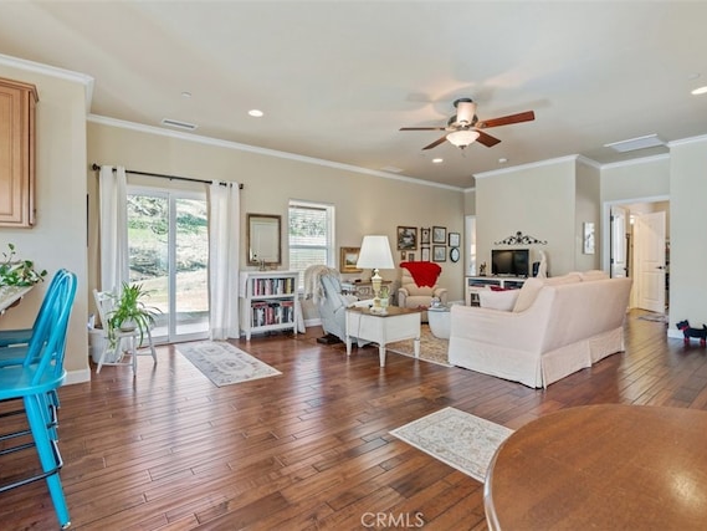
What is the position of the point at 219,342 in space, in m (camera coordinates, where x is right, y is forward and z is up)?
(-1.81, 5.04, -1.03)

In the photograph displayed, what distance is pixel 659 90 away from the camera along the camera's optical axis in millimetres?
3849

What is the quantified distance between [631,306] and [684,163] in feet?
12.7

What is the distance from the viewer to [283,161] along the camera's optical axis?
5995 mm

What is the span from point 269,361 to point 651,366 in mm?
4109

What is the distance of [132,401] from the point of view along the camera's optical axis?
3.00 metres

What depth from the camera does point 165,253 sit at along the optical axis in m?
4.96

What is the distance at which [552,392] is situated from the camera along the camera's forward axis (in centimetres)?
332

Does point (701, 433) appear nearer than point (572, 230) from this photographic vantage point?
Yes

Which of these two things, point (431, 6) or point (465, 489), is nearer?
point (465, 489)

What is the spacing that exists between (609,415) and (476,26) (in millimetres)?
2775

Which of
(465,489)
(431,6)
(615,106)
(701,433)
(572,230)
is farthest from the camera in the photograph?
(572,230)

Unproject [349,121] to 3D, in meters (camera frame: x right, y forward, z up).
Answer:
(-0.05, 4.60, 1.75)

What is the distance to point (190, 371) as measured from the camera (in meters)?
3.79

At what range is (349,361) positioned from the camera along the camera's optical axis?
422cm

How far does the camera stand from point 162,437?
244 cm

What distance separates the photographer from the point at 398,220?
7.68 meters

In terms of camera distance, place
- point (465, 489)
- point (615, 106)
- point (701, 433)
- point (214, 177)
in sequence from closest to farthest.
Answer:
point (701, 433), point (465, 489), point (615, 106), point (214, 177)

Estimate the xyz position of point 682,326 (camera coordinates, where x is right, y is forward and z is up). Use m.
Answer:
(4.56, 5.44, -0.85)

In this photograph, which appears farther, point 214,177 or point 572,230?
point 572,230

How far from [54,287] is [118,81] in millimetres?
2542

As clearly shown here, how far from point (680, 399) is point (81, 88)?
5.84 metres

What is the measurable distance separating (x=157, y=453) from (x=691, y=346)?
20.3 feet
